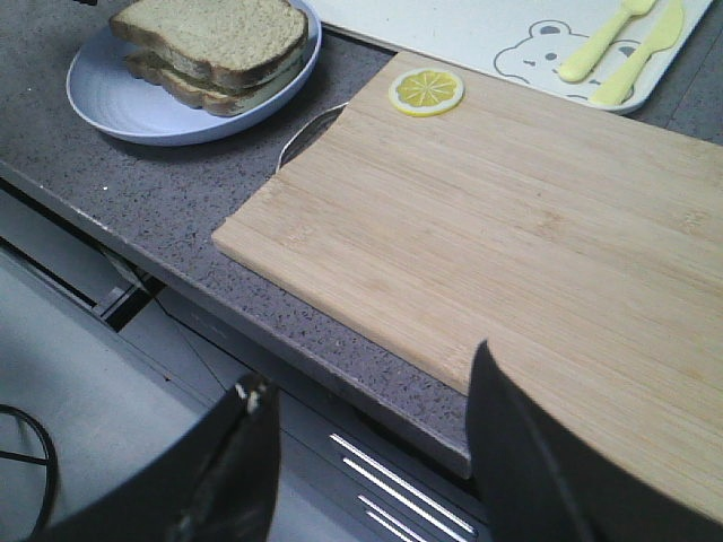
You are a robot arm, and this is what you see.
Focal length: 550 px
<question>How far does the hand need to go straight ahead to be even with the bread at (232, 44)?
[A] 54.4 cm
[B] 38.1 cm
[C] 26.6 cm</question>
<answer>B</answer>
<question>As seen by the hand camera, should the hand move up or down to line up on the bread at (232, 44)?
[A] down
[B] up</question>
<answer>B</answer>
